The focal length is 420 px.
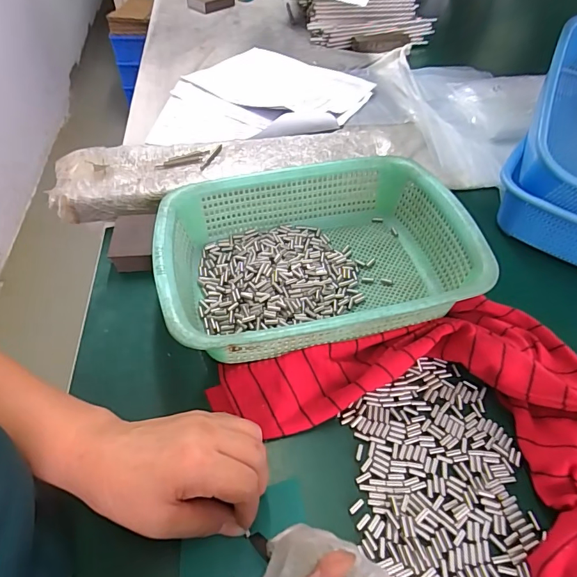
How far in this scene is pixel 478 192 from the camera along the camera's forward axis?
0.587m

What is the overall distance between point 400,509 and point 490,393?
13.9 cm

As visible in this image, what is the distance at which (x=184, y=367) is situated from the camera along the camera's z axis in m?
0.398

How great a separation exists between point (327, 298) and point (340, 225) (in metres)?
0.119

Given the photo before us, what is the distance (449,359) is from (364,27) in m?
0.824

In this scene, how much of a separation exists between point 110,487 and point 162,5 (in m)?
1.122

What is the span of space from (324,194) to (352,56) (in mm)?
545

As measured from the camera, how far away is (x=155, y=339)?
41.1 centimetres

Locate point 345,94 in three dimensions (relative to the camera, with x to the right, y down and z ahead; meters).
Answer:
(0.100, -0.344, 0.743)

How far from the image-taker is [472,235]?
399 millimetres

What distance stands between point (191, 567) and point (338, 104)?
696 millimetres

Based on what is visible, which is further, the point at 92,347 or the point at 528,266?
the point at 528,266

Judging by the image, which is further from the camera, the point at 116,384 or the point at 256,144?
the point at 256,144

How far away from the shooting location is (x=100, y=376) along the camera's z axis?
0.394 metres

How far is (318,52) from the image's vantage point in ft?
2.977

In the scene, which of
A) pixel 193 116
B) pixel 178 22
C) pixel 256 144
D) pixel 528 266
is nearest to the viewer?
pixel 528 266

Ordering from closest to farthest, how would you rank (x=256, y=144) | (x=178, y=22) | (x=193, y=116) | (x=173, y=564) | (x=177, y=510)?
(x=177, y=510) → (x=173, y=564) → (x=256, y=144) → (x=193, y=116) → (x=178, y=22)

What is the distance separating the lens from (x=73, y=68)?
2.248 meters

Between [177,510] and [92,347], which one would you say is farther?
[92,347]

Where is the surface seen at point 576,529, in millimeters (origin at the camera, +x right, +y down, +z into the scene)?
(200, 167, 291)

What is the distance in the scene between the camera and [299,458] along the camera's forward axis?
13.57 inches

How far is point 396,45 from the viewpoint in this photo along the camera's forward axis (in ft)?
2.922

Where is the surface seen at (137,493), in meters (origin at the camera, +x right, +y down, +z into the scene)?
(-0.095, 0.129, 0.263)
